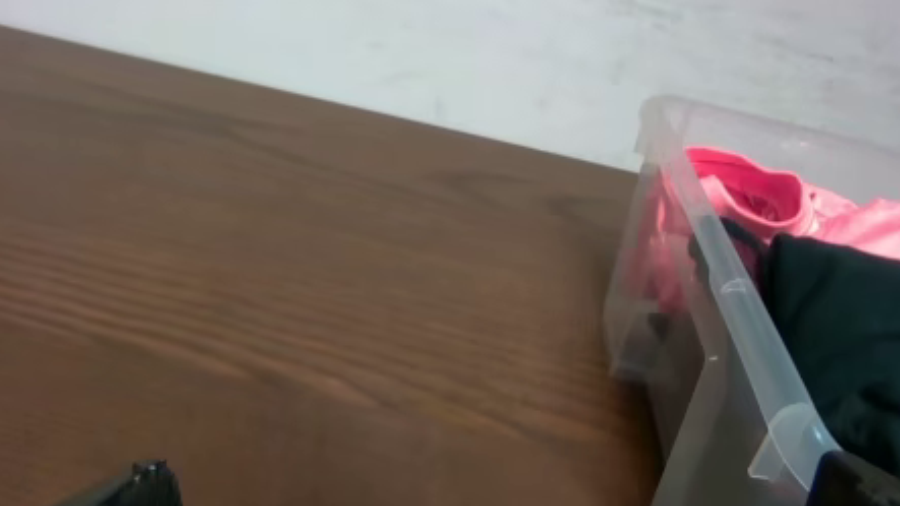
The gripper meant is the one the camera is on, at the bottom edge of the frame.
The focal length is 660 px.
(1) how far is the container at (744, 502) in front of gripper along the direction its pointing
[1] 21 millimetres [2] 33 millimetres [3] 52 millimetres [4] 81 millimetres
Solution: [4]
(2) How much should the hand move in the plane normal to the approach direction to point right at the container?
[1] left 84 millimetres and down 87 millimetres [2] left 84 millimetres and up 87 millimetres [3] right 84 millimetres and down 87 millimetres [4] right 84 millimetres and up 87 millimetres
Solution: [3]
